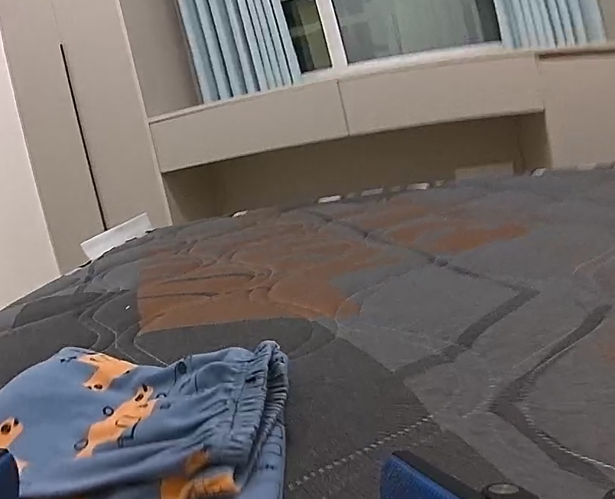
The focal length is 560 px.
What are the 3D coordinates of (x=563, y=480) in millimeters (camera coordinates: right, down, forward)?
(137, 112, 252)

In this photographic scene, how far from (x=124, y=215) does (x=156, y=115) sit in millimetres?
403

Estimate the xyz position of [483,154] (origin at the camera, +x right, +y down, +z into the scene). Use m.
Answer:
(0.707, -0.383, 2.151)

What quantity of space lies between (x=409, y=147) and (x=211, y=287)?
159.2 cm

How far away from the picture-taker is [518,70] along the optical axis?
171.9cm

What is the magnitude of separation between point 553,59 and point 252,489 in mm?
1830

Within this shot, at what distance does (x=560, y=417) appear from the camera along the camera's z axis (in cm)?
31.2

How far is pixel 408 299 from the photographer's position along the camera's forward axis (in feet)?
1.894

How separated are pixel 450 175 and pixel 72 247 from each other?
5.109ft

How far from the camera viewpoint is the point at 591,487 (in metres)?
0.239

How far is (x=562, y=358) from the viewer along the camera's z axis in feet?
1.278

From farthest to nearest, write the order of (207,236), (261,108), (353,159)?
1. (353,159)
2. (261,108)
3. (207,236)

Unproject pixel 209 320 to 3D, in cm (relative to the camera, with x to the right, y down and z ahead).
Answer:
(-11.1, 8.1, 63.0)

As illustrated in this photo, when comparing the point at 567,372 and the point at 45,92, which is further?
the point at 45,92

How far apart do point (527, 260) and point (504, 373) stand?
296mm

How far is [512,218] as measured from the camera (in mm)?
867

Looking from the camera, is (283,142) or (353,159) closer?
(283,142)

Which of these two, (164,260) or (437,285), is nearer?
(437,285)

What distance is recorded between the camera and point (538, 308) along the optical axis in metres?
0.490

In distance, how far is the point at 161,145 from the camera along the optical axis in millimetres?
1998

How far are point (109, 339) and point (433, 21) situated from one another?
2.401m

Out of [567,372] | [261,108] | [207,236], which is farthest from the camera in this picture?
[261,108]

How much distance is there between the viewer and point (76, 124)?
2015 millimetres
